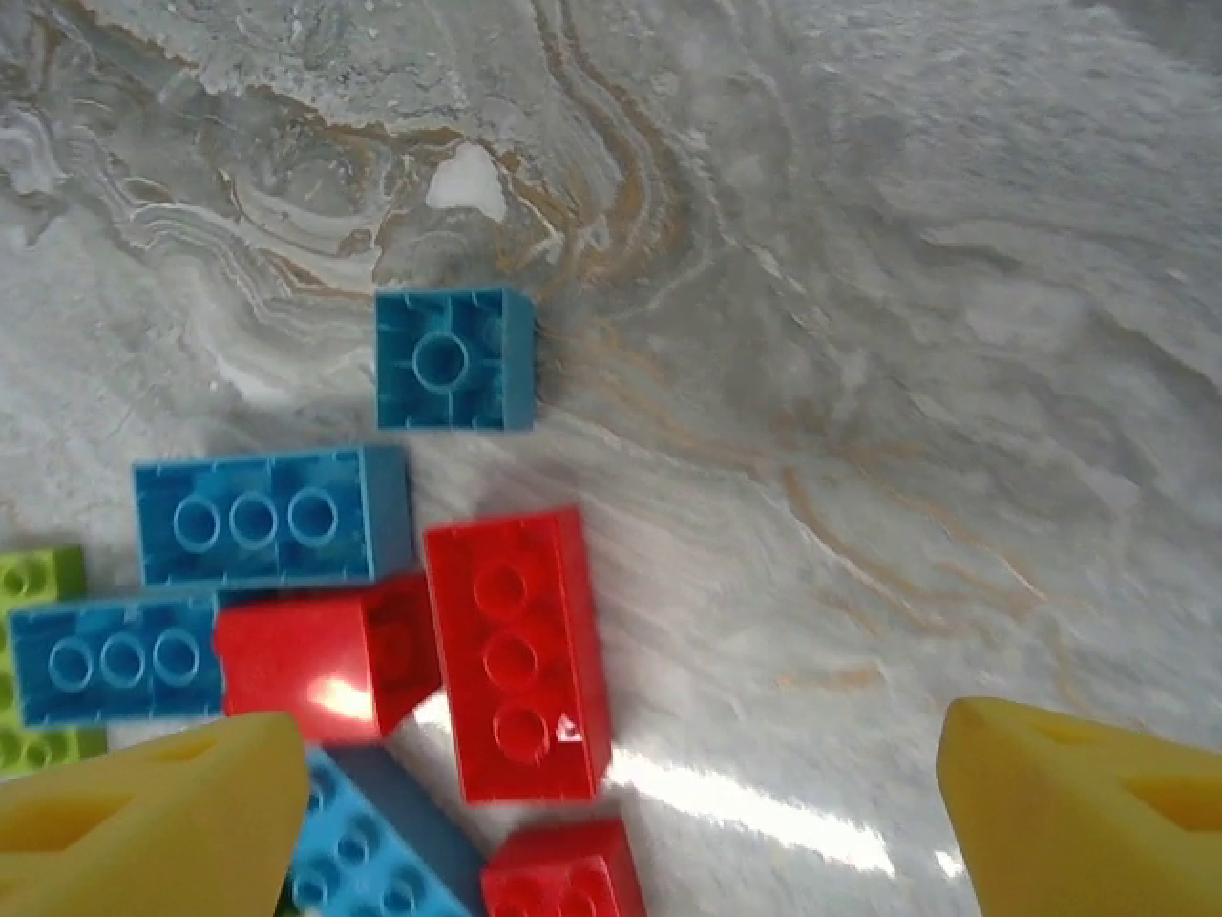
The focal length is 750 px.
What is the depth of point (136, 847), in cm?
6.3
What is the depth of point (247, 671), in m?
0.169
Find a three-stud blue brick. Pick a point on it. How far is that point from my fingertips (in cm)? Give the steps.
Where the fingertips would meet: at (622, 741), depth ≈ 9.3 cm
Three-stud blue brick: at (100, 660), depth ≈ 18.8 cm
Ahead = object depth − fingertip depth = 18.8 − 9.3 = 9.5 cm
Right of the fingertips ≈ -13.2 cm
Down from the fingertips ≈ 1.6 cm
Straight-line distance = √(ahead² + right² + down²) = √(9.5² + (-13.2)² + 1.6²) = 16.3 cm
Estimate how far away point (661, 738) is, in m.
0.182
